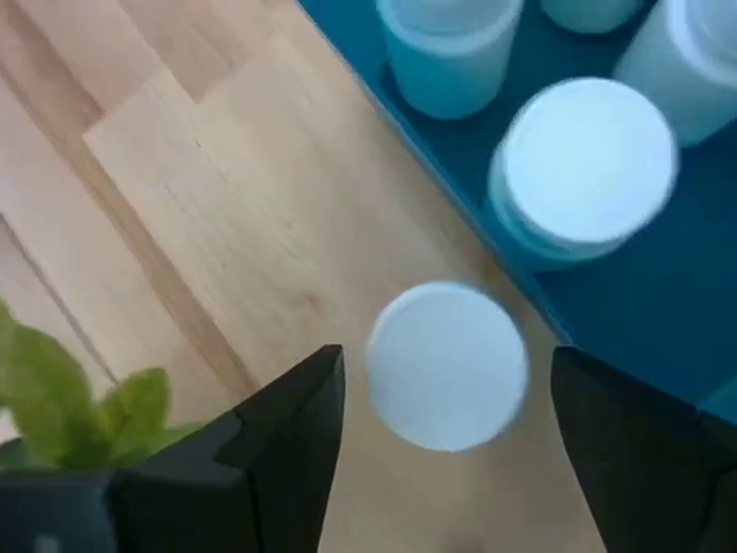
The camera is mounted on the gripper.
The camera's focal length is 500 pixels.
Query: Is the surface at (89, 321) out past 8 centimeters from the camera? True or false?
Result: True
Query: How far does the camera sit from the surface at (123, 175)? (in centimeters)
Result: 19.8 centimeters
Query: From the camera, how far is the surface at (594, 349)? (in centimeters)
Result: 16.4 centimeters
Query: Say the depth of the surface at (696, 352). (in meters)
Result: 0.159 meters
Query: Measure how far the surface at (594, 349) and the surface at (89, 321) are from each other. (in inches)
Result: 7.3 inches
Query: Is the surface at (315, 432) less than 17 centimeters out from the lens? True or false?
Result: True
